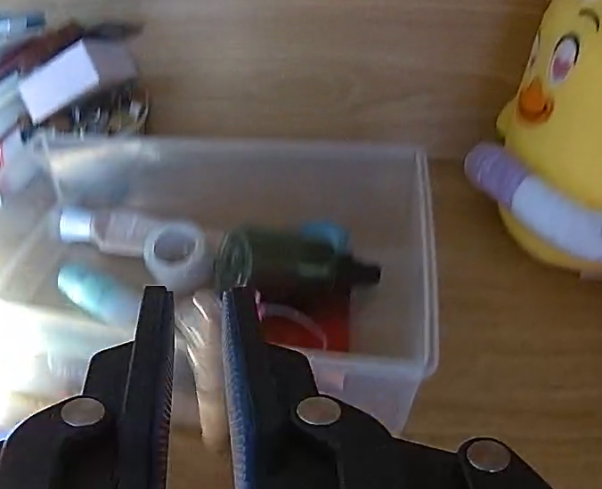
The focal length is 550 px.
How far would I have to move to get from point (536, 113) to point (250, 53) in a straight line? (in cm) 22.9 cm
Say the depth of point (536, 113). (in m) 0.290 m
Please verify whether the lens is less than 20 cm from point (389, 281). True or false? false
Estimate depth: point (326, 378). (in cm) 20.4 cm
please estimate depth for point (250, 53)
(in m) 0.414 m
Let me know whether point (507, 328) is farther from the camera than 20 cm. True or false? true
